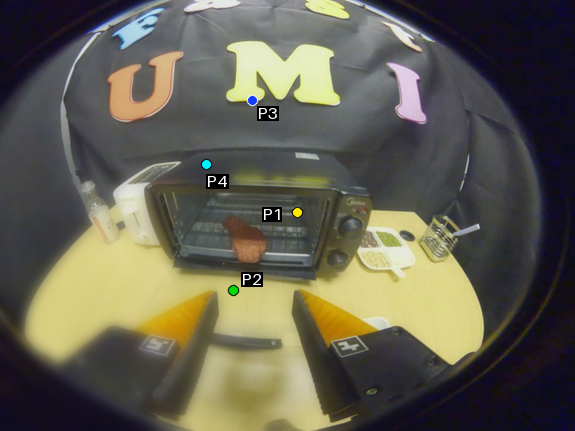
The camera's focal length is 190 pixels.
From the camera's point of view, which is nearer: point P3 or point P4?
point P4
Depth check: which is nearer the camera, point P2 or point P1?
point P2
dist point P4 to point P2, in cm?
26.7
